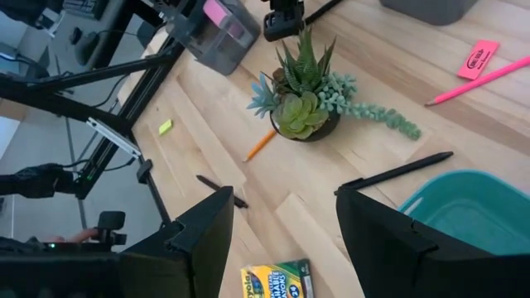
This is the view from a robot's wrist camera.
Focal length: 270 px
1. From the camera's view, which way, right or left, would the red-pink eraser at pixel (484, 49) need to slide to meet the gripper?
left
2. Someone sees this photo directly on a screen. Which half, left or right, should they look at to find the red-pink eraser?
right
